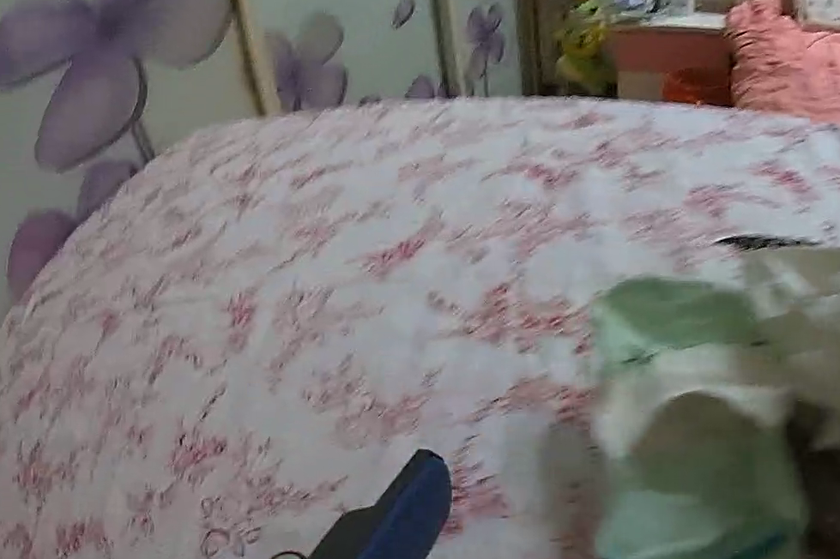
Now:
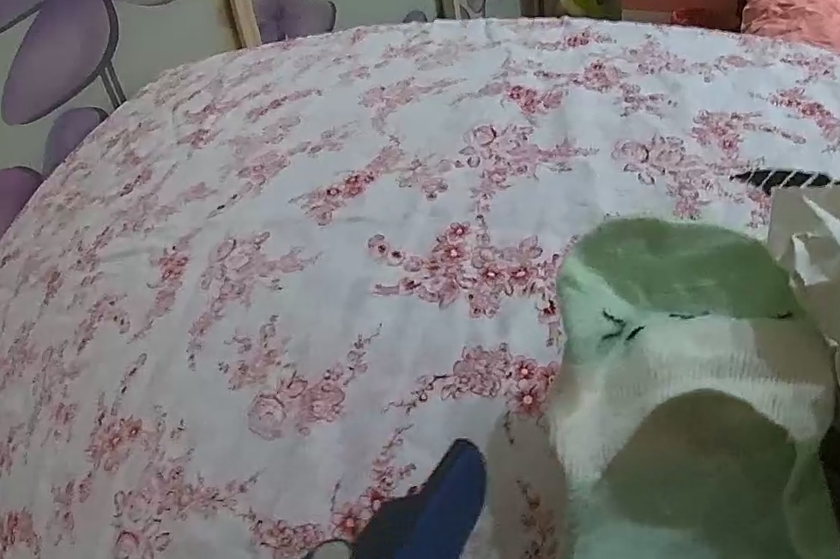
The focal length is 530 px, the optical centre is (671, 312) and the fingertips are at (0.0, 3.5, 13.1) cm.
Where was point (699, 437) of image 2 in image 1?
[694, 428]
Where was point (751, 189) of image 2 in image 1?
[735, 250]
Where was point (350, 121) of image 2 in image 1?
[392, 193]
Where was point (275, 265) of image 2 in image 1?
[343, 314]
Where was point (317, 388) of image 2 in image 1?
[396, 410]
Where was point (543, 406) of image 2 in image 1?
[581, 417]
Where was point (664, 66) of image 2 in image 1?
[661, 143]
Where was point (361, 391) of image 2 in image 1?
[434, 411]
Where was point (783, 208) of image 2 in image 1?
[756, 265]
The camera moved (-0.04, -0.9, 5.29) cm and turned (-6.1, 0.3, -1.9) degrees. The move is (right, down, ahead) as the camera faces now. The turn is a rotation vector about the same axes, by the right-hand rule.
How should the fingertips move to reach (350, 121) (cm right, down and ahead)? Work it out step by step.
Same point in image 1: (392, 193)
Lens distortion: too large to triangulate
Estimated depth: about 24.9 cm
Right of the camera: about -18.4 cm
Down from the camera: about -11.0 cm
Offset = (right, down, depth) - fingertips = (-18.4, -11.0, 24.9) - (0.0, 3.5, 13.1) = (-18.4, -14.5, 11.8) cm
Would closing now pinch that exact spot? no
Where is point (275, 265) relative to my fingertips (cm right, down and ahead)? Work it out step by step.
Same point in image 1: (343, 314)
Lens distortion: too large to triangulate
Estimated depth: about 17.4 cm
Right of the camera: about -16.4 cm
Down from the camera: about -2.0 cm
Offset = (right, down, depth) - fingertips = (-16.4, -2.0, 17.4) - (0.0, 3.5, 13.1) = (-16.4, -5.5, 4.3) cm
Would closing now pinch that exact spot? no
